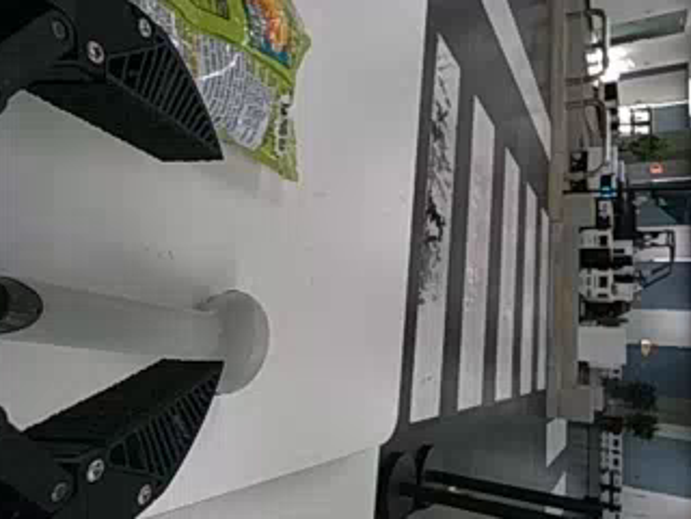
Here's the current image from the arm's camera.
What's the 3D distance the spot at pixel (197, 180) to the spot at pixel (504, 301)?
A) 6.0 feet B) 60.8 feet C) 13.0 feet D) 28.1 feet

C) 13.0 feet

Would you say the spot at pixel (197, 180) or the spot at pixel (467, 386) is farther from the camera?
A) the spot at pixel (197, 180) B) the spot at pixel (467, 386)

B) the spot at pixel (467, 386)

Depth to the spot at pixel (575, 241), please.
A) 49.1 feet B) 23.7 feet

B) 23.7 feet

Is it the spot at pixel (551, 301) or the spot at pixel (525, 491) that's farther from the camera?
A) the spot at pixel (525, 491) B) the spot at pixel (551, 301)

B) the spot at pixel (551, 301)

